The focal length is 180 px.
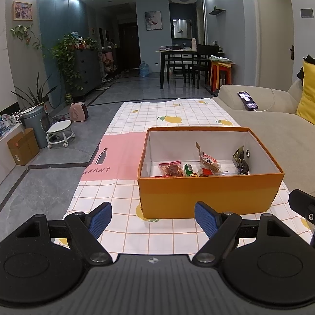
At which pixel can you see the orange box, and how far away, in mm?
(208, 194), 325 mm

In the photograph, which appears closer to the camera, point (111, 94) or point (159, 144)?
point (159, 144)

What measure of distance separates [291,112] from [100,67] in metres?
4.350

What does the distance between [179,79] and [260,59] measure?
225.9 cm

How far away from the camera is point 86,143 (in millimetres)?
1553

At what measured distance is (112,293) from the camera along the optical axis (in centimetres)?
4.1

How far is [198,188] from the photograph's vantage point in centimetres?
31.8

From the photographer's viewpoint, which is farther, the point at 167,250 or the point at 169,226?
the point at 169,226

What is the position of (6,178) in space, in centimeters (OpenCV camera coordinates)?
(-131.7, 17.6, 116.9)

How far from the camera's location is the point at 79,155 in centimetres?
139.1

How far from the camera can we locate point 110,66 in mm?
4750

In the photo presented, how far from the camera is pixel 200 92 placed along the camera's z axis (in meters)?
2.973

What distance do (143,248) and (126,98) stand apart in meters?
2.820

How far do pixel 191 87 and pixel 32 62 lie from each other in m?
2.765

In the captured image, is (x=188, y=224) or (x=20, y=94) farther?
(x=20, y=94)

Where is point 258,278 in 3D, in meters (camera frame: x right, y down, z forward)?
(0.034, 0.040, 0.043)

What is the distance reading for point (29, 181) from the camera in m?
1.136

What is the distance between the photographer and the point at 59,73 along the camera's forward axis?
2.435 meters

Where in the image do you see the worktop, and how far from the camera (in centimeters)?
[125, 155], 58.8 centimeters

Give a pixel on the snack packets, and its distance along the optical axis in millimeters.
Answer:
(209, 161), 437 millimeters
